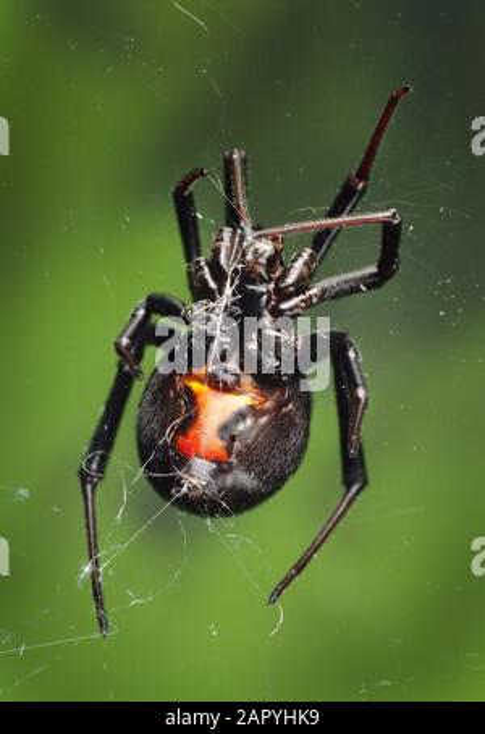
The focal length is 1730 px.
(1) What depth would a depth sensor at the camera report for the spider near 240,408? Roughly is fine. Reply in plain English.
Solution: The depth is 91 millimetres.
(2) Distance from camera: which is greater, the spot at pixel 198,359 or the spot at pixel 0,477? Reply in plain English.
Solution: The spot at pixel 0,477 is more distant.
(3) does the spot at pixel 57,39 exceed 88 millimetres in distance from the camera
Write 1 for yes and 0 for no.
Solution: 1
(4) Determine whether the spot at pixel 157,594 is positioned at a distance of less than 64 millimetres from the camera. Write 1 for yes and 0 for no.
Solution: 0
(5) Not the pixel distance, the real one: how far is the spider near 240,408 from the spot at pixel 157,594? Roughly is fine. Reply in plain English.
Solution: About 33 millimetres, straight-line.
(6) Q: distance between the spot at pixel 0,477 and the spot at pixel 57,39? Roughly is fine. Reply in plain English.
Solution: Just about 31 millimetres.
